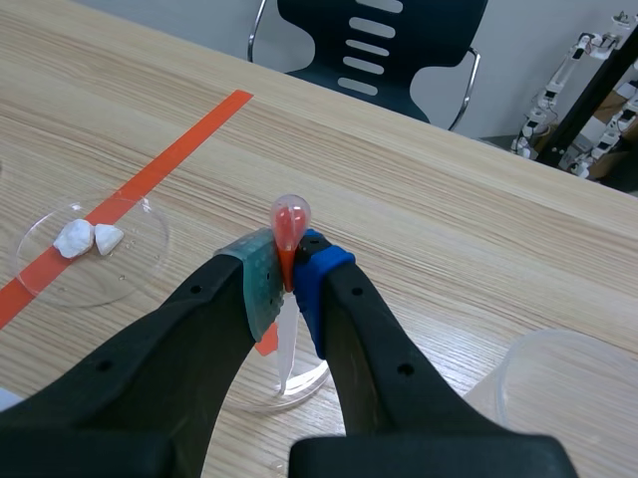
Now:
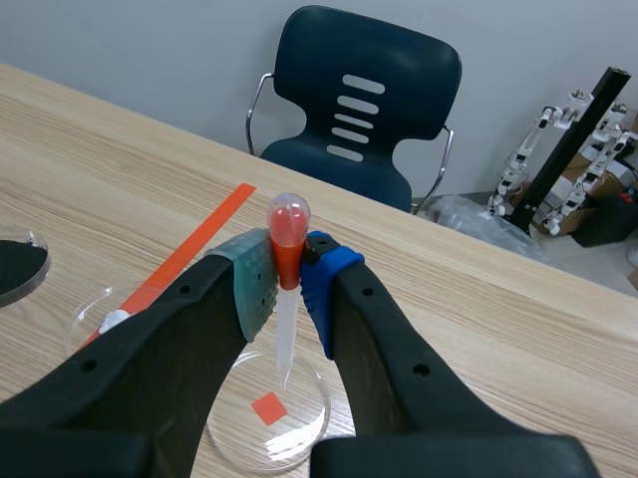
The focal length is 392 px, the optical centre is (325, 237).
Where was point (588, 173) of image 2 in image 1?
[625, 110]
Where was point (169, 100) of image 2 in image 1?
[164, 29]
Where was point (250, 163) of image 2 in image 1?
[248, 70]
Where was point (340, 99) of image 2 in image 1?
[352, 21]
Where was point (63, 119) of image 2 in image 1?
[24, 19]
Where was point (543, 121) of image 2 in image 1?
[579, 51]
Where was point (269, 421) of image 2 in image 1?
[266, 352]
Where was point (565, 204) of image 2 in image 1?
[596, 146]
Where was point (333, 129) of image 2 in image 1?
[344, 59]
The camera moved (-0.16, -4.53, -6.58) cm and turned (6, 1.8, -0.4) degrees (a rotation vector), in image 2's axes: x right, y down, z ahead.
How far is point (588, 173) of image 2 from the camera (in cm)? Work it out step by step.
Same point in image 1: (625, 110)
Lens distortion: small
Without the rotation = (625, 110) rotated by (-6, -1.8, 0.4) degrees = (599, 158)
Shift in y = 158 − 173 = -15 px
Pixels from centre = 158 − 237 = -79 px
Depth = (focal length × move down − pixels from centre × move ahead) / shift = (392 × (-4.53) − (-79) × (-6.58)) / (-15) = (-1775.76 − 519.82) / (-15) = -2295.58 / (-15) = 153.0 cm
